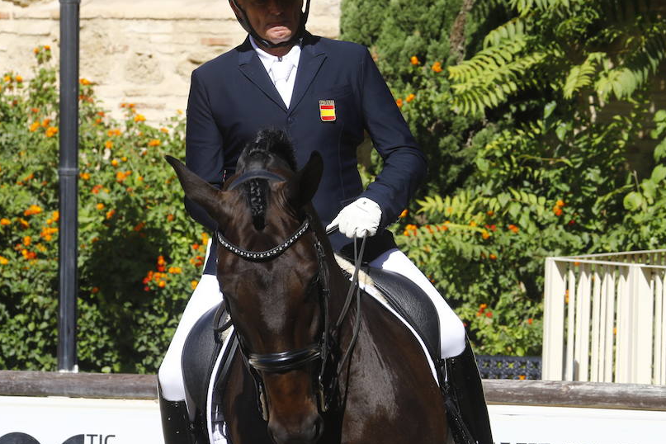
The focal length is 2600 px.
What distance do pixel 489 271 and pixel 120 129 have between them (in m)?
6.37

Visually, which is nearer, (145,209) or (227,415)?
(227,415)

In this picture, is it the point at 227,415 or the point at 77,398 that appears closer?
the point at 227,415

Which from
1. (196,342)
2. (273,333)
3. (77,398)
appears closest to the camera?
(273,333)

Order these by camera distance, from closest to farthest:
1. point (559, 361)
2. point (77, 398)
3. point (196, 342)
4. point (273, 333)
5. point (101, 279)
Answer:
point (273, 333)
point (196, 342)
point (77, 398)
point (559, 361)
point (101, 279)

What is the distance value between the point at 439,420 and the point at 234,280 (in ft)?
5.28

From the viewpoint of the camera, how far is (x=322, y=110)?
966cm

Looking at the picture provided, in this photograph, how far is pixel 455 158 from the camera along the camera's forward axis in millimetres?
25092

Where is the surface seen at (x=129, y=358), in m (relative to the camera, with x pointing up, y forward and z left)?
(-1.27, 24.12, 1.88)

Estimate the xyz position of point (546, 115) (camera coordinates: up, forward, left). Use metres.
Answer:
(1.01, 24.90, -2.04)

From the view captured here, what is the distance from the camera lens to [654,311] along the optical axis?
17652mm

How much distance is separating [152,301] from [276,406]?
53.9ft

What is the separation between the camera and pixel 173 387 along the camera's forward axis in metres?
9.92

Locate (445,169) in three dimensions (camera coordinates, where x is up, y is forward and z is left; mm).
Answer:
(507, 25185, -1085)

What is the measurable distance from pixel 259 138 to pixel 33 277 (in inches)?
622

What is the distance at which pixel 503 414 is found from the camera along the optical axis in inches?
550

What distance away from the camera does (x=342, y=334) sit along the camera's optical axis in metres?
8.52

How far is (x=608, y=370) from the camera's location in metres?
17.1

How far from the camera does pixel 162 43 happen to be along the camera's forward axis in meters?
28.3

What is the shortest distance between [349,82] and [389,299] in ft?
2.86

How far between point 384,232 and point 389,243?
0.20 ft

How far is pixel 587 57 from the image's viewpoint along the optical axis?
25183mm

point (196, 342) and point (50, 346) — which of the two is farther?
point (50, 346)
